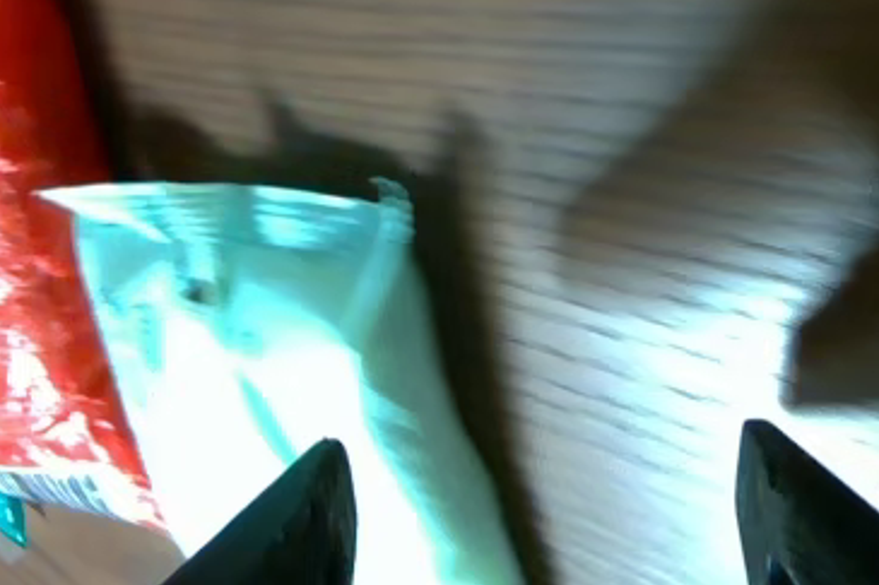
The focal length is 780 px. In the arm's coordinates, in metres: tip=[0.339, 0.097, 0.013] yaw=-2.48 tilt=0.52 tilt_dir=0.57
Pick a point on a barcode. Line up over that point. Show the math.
Barcode: pixel (68, 492)
Going straight down, the gripper lands at: (612, 388)
Error right in the image ≈ -0.111 m
Error up in the image ≈ -0.050 m
Image right, in the arm's axes = (cos(yaw), sin(yaw)) = (cos(-2.48), sin(-2.48)) = (-0.789, -0.614)
Image up, in the arm's axes = (-sin(yaw), cos(yaw)) = (0.614, -0.789)
Move = error right × image right + error up × image up = -0.111 × (-0.789, -0.614) + (-0.050) × (0.614, -0.789) = (0.057, 0.108) m
Goal = tip + move = (0.339, 0.097) + (0.057, 0.108) = (0.396, 0.205) m
Length of the move = √(0.057² + 0.108²) = 0.122 m
Lined up to begin with (within 0.02 m)? 0.122 ≥ 0.02, so no
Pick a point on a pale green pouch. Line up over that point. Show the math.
Pale green pouch: pixel (256, 297)
Going straight down, the gripper lands at: (612, 388)
Error right in the image ≈ -0.049 m
Error up in the image ≈ 0.012 m
Image right, in the arm's axes = (cos(yaw), sin(yaw)) = (cos(-2.48), sin(-2.48)) = (-0.789, -0.614)
Image up, in the arm's axes = (-sin(yaw), cos(yaw)) = (0.614, -0.789)
Move = error right × image right + error up × image up = -0.049 × (-0.789, -0.614) + 0.012 × (0.614, -0.789) = (0.046, 0.021) m
Goal = tip + move = (0.339, 0.097) + (0.046, 0.021) = (0.385, 0.118) m
Length of the move = √(0.046² + 0.021²) = 0.051 m
Lined up to begin with (within 0.02 m)? 0.051 ≥ 0.02, so no
